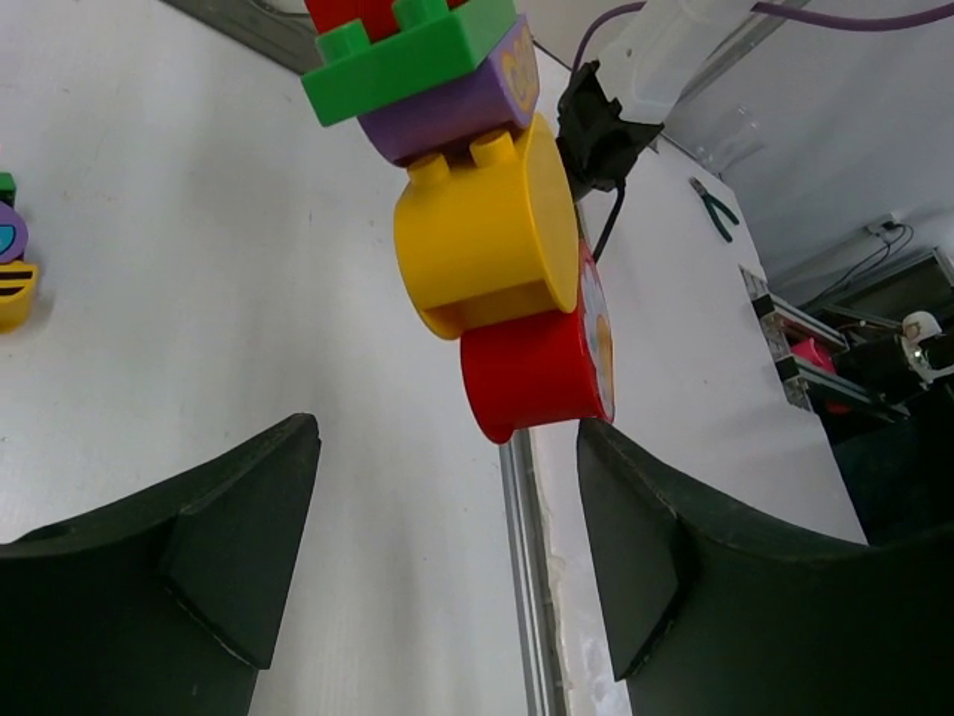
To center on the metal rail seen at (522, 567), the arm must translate right.
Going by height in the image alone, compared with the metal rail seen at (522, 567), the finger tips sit higher.
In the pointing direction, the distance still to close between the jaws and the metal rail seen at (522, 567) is 6.7 cm.
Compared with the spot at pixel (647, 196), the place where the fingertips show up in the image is lower.
